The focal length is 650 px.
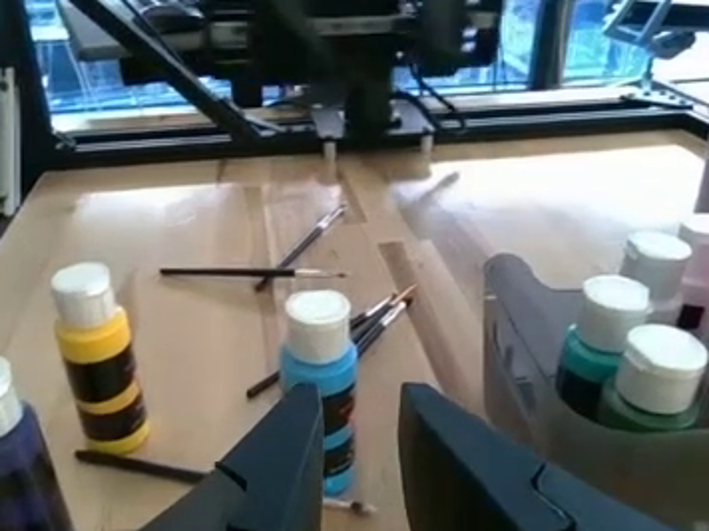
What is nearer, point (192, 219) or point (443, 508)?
point (443, 508)

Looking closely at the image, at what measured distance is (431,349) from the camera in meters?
0.408

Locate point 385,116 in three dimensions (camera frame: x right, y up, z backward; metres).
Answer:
(0.032, 0.162, -0.712)

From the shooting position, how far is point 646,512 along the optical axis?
26.1cm

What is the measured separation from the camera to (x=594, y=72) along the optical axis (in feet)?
11.900

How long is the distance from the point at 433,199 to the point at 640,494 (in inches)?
15.21

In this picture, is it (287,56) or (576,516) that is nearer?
(576,516)

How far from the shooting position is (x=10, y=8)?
0.591 metres

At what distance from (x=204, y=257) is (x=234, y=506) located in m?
0.461

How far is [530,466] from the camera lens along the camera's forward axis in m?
0.073

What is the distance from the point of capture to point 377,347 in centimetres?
41.0

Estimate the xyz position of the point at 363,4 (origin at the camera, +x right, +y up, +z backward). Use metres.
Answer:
(0.004, 0.158, -0.399)

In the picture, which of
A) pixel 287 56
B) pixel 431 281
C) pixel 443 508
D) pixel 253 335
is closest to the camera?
pixel 443 508

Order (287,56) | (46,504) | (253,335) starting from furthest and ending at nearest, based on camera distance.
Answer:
(253,335), (287,56), (46,504)

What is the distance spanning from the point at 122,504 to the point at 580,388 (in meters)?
0.217

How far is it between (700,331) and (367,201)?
0.342m

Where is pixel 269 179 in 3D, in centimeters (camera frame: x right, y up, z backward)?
(-8.7, 8.6, -64.9)

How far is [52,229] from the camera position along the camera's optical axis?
54.8 cm

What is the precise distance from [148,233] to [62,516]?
0.316 m

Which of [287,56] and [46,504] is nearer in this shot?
[46,504]

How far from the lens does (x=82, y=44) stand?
895mm

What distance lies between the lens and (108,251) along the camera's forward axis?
0.516 meters

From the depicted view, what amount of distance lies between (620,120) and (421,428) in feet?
2.541
